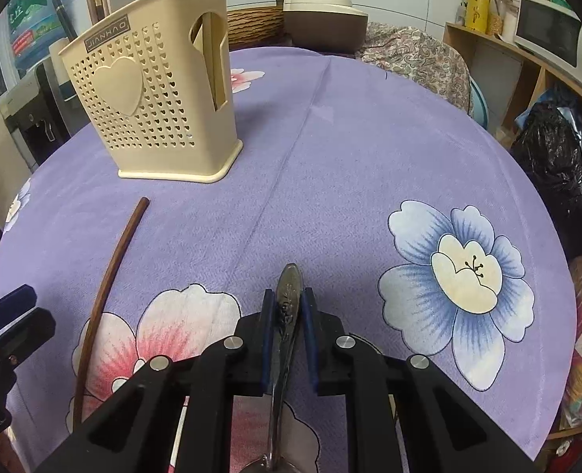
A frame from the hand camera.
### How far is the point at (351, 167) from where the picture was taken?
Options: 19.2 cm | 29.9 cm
19.2 cm

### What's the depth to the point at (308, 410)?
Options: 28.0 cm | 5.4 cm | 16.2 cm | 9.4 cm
9.4 cm

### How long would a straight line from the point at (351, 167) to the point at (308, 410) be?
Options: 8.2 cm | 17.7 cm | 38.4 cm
17.7 cm

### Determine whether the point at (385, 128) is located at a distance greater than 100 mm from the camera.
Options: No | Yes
Yes

